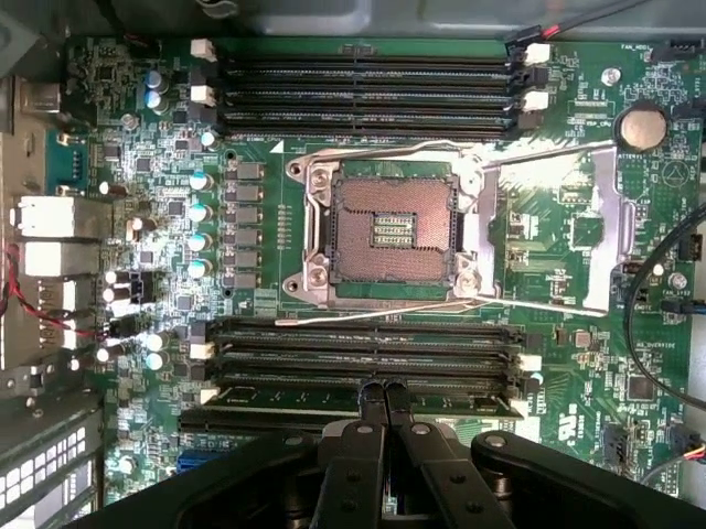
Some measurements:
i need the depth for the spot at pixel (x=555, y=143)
201 mm
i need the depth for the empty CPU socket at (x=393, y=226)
205 mm
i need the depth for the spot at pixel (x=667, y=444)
205 mm
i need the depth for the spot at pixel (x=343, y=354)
207 mm
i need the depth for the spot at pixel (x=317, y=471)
100 mm
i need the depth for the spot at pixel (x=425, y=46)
200 mm
